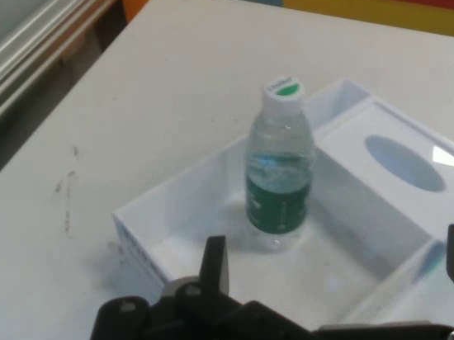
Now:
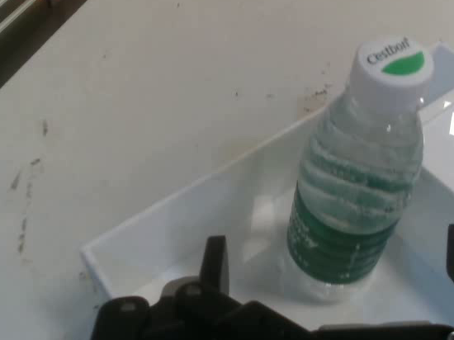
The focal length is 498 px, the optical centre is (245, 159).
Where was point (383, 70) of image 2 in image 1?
[277, 93]
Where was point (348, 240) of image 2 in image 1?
[277, 198]
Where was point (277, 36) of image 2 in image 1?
[241, 78]
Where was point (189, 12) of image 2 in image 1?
[175, 64]
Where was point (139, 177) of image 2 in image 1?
[145, 180]
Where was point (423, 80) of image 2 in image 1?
[299, 97]
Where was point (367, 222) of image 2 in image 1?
[286, 185]
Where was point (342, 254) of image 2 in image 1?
[276, 209]
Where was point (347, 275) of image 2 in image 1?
[283, 226]
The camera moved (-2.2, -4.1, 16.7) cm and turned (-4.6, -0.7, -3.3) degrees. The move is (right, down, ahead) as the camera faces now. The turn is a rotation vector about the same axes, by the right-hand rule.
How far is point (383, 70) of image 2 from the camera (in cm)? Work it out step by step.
Same point in image 1: (277, 93)
Lens distortion: small
Without the rotation = (277, 93) rotated by (4.6, 0.7, 3.3) degrees = (289, 54)
Shift in x = 289 - 383 = -94 px
Pixels from centre = 289 - 245 = 44 px
Depth = (focal length * move right - pixels from centre * move ahead) / shift = (498 * (-2.2) - 44 * 16.7) / (-94) = (-1095.6 - 734.8) / (-94) = -1830.4 / (-94) = 19.5 cm
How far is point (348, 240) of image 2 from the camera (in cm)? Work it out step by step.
Same point in image 1: (277, 198)
Lens distortion: small
Without the rotation = (277, 198) rotated by (4.6, 0.7, 3.3) degrees = (282, 160)
Shift in y = 160 - 240 = -80 px
Pixels from centre = 160 - 159 = 1 px
Depth = (focal length * move down - pixels from centre * move ahead) / shift = (498 * (-4.1) - 1 * 16.7) / (-80) = (-2041.8 - 16.7) / (-80) = -2058.5 / (-80) = 25.7 cm
